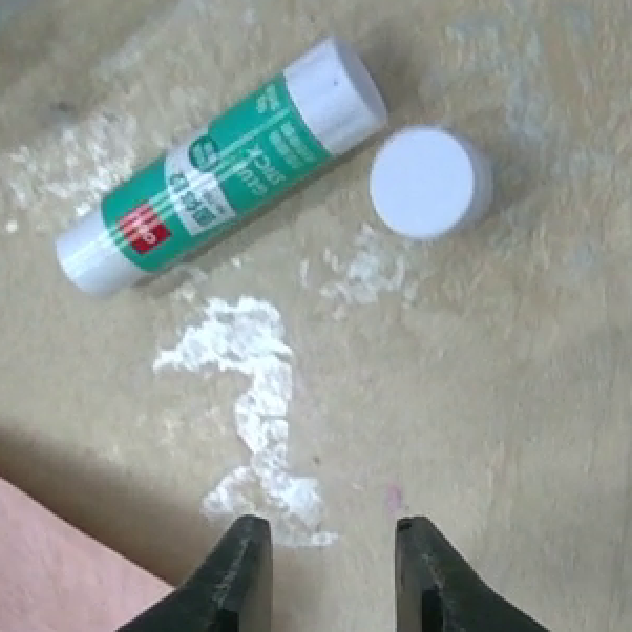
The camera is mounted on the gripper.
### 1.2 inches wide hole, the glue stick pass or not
yes

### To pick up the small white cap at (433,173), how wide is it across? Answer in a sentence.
The width of the small white cap at (433,173) is 0.8 inches.

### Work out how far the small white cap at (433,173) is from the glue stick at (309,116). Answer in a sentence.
As the crow flies, the small white cap at (433,173) to the glue stick at (309,116) is 1.0 inches.

